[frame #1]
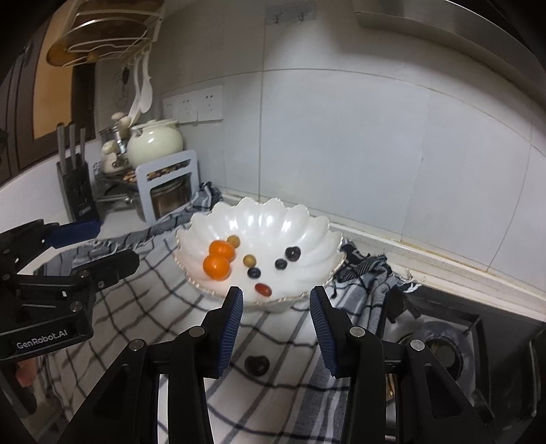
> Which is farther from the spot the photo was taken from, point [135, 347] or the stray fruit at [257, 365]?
stray fruit at [257, 365]
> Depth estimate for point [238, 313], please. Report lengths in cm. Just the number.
10.5
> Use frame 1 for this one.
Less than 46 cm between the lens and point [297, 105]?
yes
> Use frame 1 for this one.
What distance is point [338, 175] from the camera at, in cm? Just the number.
38.7
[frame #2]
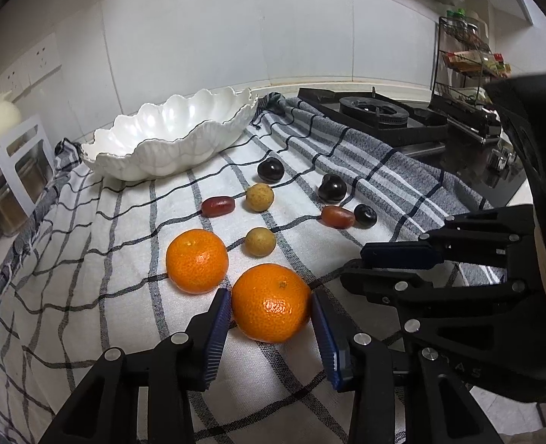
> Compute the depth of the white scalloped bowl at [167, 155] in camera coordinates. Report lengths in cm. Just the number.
22.5
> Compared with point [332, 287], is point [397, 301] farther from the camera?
no
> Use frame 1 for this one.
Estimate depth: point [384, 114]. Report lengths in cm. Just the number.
28.8
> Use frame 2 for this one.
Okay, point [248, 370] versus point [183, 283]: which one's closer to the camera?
point [248, 370]
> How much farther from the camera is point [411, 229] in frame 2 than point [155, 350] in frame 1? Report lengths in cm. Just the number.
10.5
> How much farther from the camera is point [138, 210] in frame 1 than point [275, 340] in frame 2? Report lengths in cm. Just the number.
38.6
